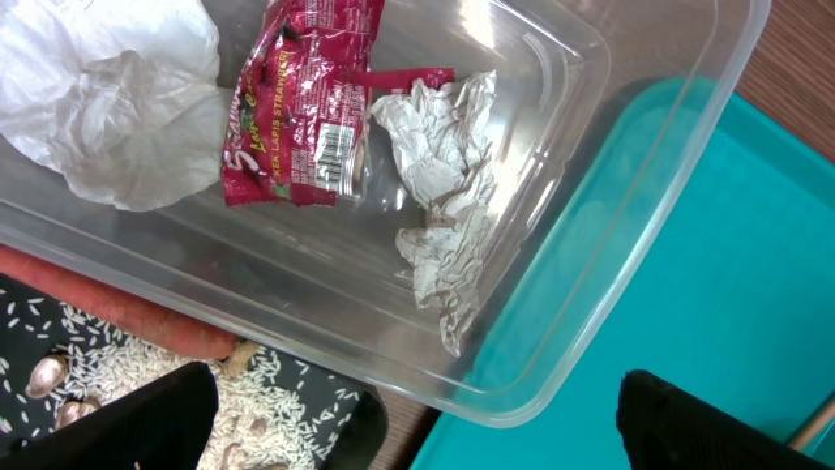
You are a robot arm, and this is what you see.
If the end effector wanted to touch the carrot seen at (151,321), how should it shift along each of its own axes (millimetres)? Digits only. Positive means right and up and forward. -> -129, -55, 95
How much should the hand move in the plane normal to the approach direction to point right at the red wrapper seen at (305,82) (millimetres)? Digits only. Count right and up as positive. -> -52, 50
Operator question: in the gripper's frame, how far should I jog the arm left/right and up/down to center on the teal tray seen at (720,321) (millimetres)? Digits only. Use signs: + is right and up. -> 205, -105
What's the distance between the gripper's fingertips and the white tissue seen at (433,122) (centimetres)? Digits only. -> 14
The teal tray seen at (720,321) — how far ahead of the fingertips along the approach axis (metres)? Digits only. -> 0.16
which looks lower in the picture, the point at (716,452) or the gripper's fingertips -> the point at (716,452)
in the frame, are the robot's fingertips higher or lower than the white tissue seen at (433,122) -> lower
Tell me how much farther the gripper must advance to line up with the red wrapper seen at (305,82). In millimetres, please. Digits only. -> 138
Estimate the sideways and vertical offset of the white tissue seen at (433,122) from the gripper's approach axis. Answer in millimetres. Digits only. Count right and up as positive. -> 8, 31
